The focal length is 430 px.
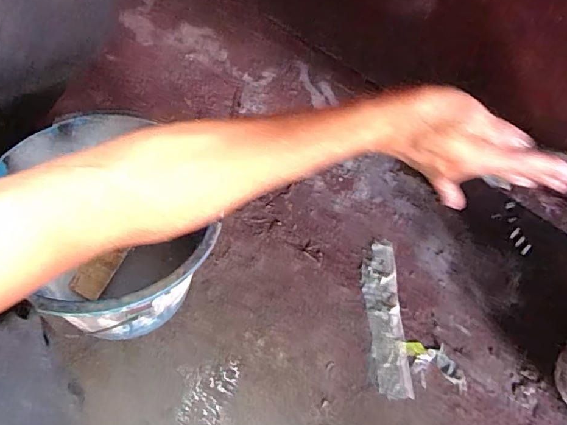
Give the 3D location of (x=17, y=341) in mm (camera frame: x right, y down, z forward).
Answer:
(-152, 74, 234)

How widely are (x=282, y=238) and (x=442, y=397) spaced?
1.107 feet

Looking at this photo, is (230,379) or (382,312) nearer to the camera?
(230,379)

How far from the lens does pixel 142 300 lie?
42.1cm

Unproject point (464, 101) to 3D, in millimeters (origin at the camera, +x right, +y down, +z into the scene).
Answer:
(146, -90, 366)

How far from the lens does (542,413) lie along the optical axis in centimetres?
65.8

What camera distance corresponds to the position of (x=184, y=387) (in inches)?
23.37

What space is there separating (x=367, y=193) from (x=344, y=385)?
1.141ft

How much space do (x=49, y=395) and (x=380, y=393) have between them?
528 millimetres

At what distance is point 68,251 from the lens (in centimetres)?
28.1

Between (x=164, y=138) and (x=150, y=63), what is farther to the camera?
(x=150, y=63)

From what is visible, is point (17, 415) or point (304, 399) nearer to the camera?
point (17, 415)

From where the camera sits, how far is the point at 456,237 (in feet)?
2.60

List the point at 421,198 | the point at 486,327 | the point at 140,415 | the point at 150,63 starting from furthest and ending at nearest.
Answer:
the point at 150,63 → the point at 421,198 → the point at 486,327 → the point at 140,415

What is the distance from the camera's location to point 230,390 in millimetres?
605

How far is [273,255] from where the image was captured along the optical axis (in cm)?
72.9

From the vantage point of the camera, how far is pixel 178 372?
60.3cm

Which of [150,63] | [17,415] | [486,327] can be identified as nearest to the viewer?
[17,415]

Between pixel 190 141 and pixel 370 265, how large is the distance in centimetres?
48.9

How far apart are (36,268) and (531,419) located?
0.69 meters

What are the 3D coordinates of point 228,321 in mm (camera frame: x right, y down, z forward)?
(-86, 167, 658)

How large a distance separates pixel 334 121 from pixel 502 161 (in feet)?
0.49

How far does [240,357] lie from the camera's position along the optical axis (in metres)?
0.63
